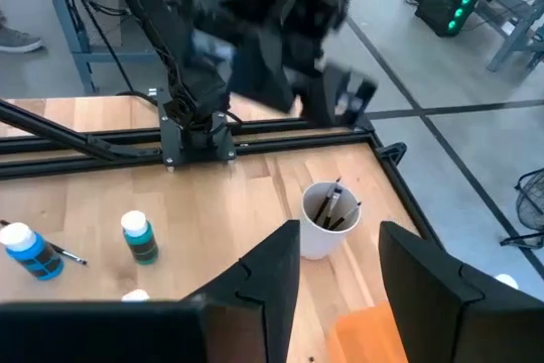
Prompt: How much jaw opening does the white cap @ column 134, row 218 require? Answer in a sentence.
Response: The real-world width of the white cap @ column 134, row 218 is close to 2.8cm.

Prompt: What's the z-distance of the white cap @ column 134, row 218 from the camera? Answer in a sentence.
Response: The depth of the white cap @ column 134, row 218 is 40.8cm.

